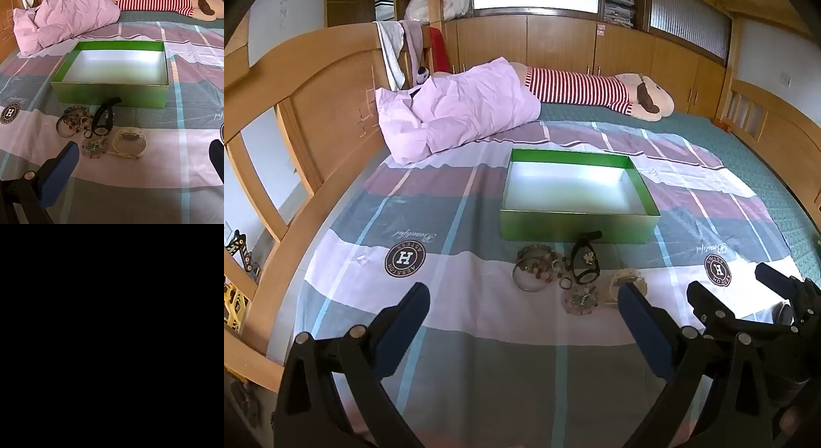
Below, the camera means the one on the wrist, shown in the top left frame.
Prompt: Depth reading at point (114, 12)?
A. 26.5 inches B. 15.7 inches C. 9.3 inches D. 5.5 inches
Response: A.

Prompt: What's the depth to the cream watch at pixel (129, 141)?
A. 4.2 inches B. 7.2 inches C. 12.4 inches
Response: C.

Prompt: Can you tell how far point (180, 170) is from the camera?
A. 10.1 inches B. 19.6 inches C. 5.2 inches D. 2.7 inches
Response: A.

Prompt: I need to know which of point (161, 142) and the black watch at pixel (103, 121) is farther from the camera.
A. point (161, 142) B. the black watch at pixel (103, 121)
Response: B.

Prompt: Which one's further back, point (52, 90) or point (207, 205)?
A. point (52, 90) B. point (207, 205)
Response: A.

